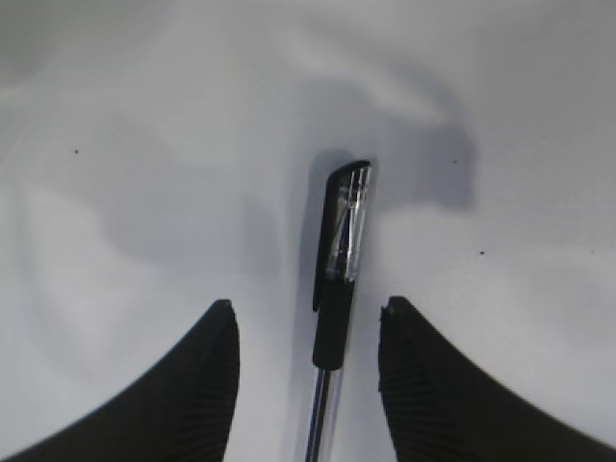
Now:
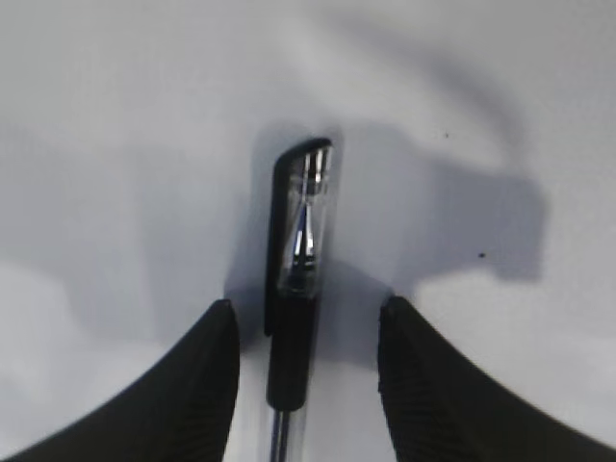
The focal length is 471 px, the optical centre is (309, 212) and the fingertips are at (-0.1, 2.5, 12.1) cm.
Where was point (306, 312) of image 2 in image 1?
[346, 292]
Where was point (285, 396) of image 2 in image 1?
[328, 355]
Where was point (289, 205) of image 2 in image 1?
[338, 209]
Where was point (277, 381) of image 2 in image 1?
[321, 346]
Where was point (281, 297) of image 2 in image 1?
[328, 279]
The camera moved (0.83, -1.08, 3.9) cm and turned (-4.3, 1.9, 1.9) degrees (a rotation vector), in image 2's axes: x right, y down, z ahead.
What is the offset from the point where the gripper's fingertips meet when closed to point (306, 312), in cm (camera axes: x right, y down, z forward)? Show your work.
Same point in image 1: (346, 292)
Lens distortion: small
Without the rotation = (346, 292) rotated by (4.3, -1.9, -1.9) degrees = (332, 255)
Shift in y = 255 - 312 = -57 px
Pixels from centre = 255 - 212 = 43 px
Depth = (focal length · move down - pixels from centre · move ahead) / shift = (471 · (-1.08) - 43 · 3.9) / (-57) = (-508.68 - 167.7) / (-57) = -676.38 / (-57) = 11.9 cm
Right of the camera = (x - centre x) · depth / focal length = (306 - 309) · 11.9 / 471 = -0.1 cm
Down from the camera = (y - centre y) · depth / focal length = (312 - 212) · 11.9 / 471 = 2.5 cm
Offset = (right, down, depth) - fingertips = (-0.1, 2.5, 11.9) - (-0.1, 2.5, 12.1) = (0.0, 0.0, -0.2) cm
Would the fingertips close on that exact spot? yes
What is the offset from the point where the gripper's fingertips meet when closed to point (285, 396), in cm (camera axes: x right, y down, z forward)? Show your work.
Same point in image 1: (328, 355)
Lens distortion: small
Without the rotation = (328, 355) rotated by (4.3, -1.9, -1.9) degrees = (316, 317)
Shift in y = 317 - 396 = -79 px
Pixels from centre = 317 - 212 = 105 px
Depth = (focal length · move down - pixels from centre · move ahead) / shift = (471 · (-1.08) - 105 · 3.9) / (-79) = (-508.68 - 409.5) / (-79) = -918.18 / (-79) = 11.6 cm
Right of the camera = (x - centre x) · depth / focal length = (285 - 309) · 11.6 / 471 = -0.6 cm
Down from the camera = (y - centre y) · depth / focal length = (396 - 212) · 11.6 / 471 = 4.5 cm
Offset = (right, down, depth) - fingertips = (-0.6, 4.5, 11.6) - (-0.1, 2.5, 12.1) = (-0.5, 2.0, -0.5) cm
Would the fingertips close on that exact spot? maybe
